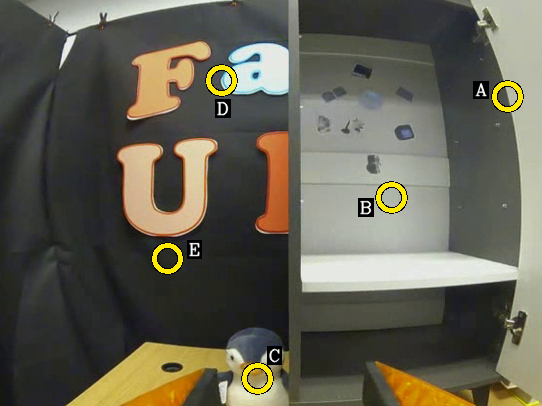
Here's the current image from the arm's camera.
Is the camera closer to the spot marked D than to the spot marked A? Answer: No.
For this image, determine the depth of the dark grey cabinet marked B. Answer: 64.7 centimetres.
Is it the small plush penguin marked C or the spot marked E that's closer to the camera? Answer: The small plush penguin marked C.
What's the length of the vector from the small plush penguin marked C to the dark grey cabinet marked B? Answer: 49.3 centimetres.
